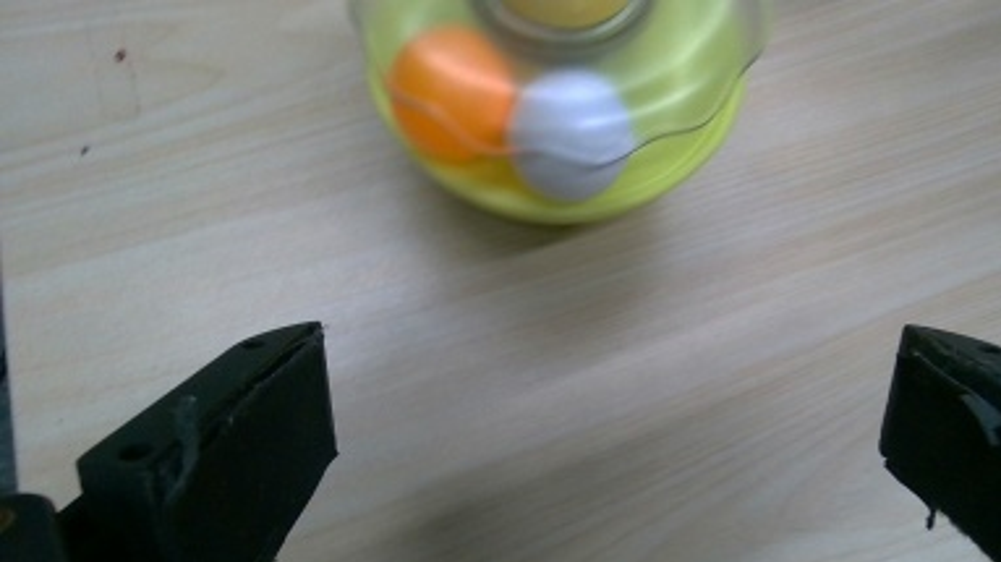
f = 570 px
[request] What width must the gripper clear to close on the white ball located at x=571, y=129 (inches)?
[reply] 0.9 inches.
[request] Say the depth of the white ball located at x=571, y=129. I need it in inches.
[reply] 4.2 inches.
